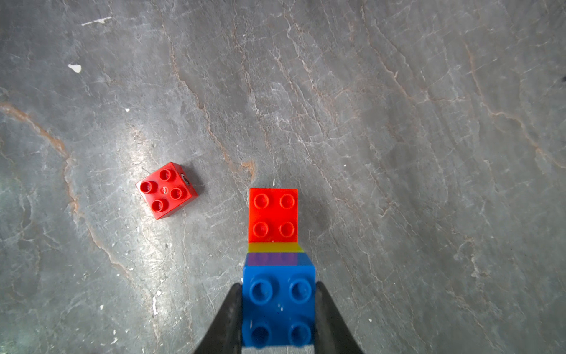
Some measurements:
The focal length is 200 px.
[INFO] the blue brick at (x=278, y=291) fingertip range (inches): 0.6
